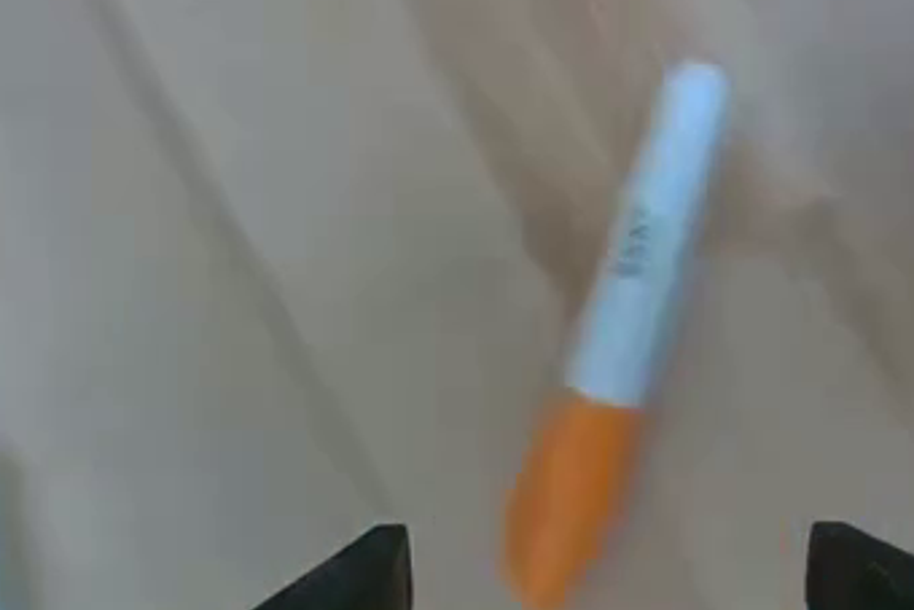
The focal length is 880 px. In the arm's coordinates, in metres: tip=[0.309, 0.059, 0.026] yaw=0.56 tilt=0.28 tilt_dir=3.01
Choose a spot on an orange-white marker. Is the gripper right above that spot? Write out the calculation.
Orange-white marker: at (565, 501)
Spot straight below the gripper: (633, 480)
Gap right in the picture ~ -0.011 m
Gap up in the picture ~ -0.004 m
Picture right, in the arm's axes = (cos(yaw), sin(yaw)) = (cos(0.56), sin(0.56)) = (0.847, 0.531)
Picture up, in the arm's axes = (-sin(yaw), cos(yaw)) = (-0.531, 0.847)
Move = gap right * picture right + gap up * picture up = -0.011 * (0.847, 0.531) + (-0.004) * (-0.531, 0.847) = (-0.007, -0.009) m
Goal = tip + move = (0.309, 0.059) + (-0.007, -0.009) = (0.302, 0.050) m
Distance to move = sqrt((-0.007)**2 + (-0.009)**2) = 0.011 m
Lined up (within 0.02 m)? 0.011 < 0.02, so yes
